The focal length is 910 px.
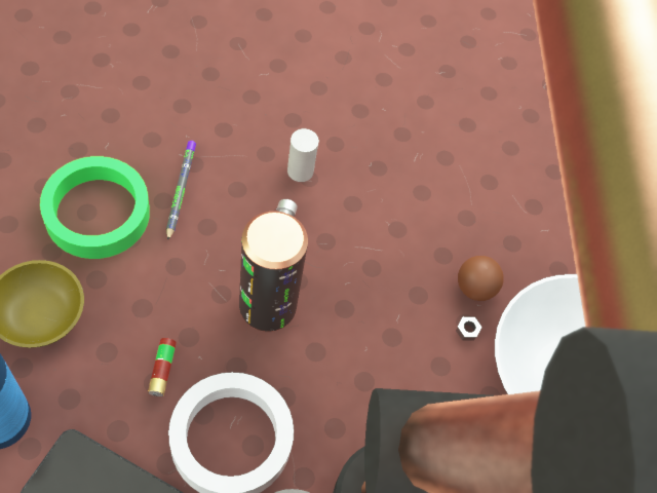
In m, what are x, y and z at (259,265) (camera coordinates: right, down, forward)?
(-0.055, 0.015, 0.723)

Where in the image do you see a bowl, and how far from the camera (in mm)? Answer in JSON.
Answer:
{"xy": [38, 303], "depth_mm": 822}

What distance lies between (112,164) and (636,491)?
0.739 metres

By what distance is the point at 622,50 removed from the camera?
0.309 m

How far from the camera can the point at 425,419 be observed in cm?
52.8

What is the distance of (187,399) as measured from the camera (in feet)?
2.537

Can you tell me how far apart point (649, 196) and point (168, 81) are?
2.473ft

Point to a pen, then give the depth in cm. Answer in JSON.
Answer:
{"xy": [180, 189], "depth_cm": 88.8}

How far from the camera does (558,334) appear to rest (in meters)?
0.860

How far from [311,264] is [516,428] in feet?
1.785

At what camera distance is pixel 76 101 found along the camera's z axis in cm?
93.5

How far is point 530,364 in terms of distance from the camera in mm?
843

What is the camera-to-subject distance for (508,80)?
100.7 centimetres

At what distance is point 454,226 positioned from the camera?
910 millimetres

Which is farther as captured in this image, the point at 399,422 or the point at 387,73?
the point at 387,73

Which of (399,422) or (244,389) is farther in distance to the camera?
(244,389)

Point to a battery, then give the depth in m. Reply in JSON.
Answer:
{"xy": [161, 367], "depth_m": 0.795}

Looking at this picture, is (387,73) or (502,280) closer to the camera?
(502,280)

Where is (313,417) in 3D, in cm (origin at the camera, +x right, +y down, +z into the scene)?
(-1.3, 15.0, 80.2)

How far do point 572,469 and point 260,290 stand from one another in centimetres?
53.4
